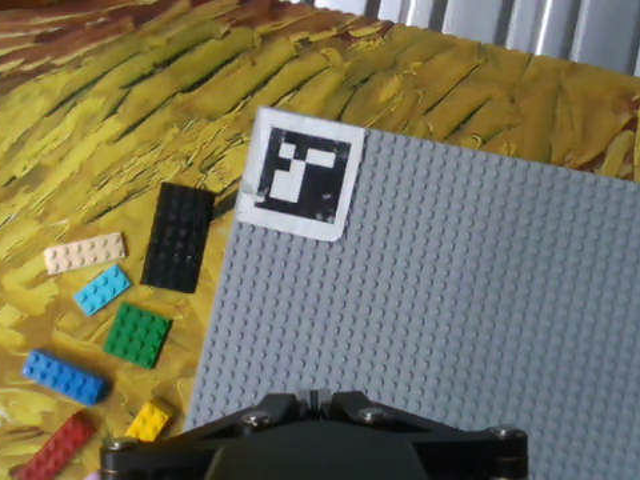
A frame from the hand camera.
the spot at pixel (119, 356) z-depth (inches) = 14.3
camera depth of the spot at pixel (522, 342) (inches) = 13.6
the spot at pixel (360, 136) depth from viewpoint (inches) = 14.1
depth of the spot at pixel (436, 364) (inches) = 13.7
